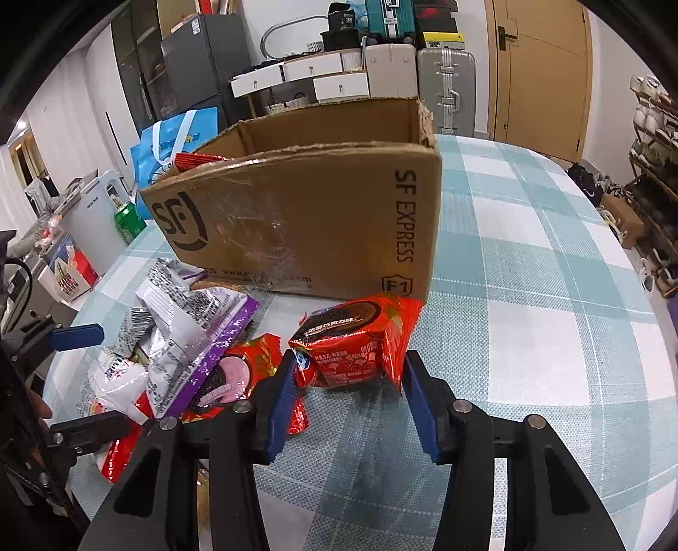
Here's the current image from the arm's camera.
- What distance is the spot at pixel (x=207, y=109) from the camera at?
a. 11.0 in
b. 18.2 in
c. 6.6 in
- b
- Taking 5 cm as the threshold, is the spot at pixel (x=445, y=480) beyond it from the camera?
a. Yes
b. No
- a
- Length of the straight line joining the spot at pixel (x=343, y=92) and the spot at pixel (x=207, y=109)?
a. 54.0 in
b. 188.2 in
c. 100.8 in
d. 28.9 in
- a
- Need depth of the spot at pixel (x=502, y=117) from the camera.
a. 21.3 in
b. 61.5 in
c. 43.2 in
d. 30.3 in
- b
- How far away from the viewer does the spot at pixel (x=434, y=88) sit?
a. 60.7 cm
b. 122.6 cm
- b
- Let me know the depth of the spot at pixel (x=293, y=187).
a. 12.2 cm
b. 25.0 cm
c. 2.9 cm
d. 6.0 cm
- a
